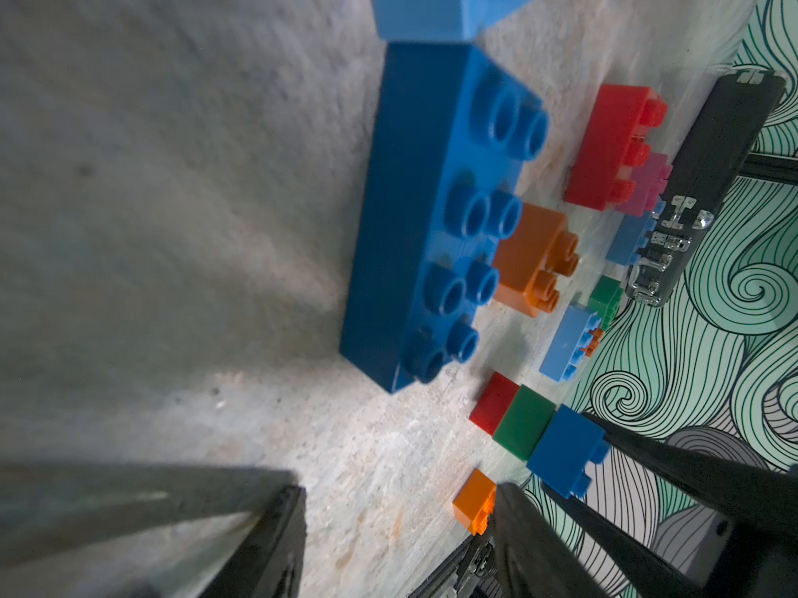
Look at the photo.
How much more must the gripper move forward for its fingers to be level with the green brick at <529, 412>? 0.069m
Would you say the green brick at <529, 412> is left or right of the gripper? right
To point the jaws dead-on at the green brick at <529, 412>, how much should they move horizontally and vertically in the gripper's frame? right: 0.068m and down: 0.037m
